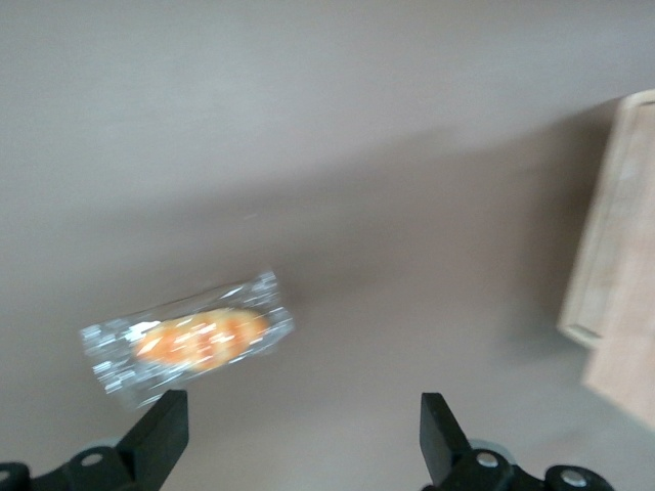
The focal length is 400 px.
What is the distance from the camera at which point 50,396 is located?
1.410 ft

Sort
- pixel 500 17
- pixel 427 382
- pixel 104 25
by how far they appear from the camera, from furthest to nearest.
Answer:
pixel 427 382 > pixel 500 17 > pixel 104 25

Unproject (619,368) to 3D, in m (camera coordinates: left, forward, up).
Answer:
(-0.379, 0.517, -0.155)

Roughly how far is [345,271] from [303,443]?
0.238m

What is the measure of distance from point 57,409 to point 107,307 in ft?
0.423

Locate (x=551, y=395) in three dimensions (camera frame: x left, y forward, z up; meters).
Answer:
(-0.349, 0.623, -0.228)

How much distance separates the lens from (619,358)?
1.699ft

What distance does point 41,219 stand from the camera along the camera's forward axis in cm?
39.4

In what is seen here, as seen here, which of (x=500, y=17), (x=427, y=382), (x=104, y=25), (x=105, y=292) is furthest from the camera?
(x=427, y=382)

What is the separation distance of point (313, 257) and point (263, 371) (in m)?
0.155

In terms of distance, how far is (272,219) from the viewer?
453 millimetres

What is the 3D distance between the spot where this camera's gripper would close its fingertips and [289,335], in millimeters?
327

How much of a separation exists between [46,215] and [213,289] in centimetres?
18.0

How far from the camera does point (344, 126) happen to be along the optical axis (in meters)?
0.451

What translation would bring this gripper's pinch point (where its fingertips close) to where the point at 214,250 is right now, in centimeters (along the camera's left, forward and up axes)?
(11.7, 27.9, 5.3)

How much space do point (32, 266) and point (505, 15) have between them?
595 mm

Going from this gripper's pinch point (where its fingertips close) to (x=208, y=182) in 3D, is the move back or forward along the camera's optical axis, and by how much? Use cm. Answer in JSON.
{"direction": "forward", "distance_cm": 26.3}

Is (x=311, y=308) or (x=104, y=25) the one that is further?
(x=311, y=308)

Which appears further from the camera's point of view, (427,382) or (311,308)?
(427,382)

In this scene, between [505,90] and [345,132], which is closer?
[345,132]

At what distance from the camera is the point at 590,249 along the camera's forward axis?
1.874 ft

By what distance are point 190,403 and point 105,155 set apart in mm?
293

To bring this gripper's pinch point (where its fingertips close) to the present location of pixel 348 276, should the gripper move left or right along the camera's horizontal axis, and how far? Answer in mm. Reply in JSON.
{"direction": "right", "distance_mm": 34}

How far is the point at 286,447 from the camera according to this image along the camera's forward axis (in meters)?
0.517

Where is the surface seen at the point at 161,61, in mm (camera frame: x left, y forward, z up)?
(168, 391, 188)

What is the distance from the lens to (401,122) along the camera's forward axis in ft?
1.535

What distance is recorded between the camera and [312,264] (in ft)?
1.561
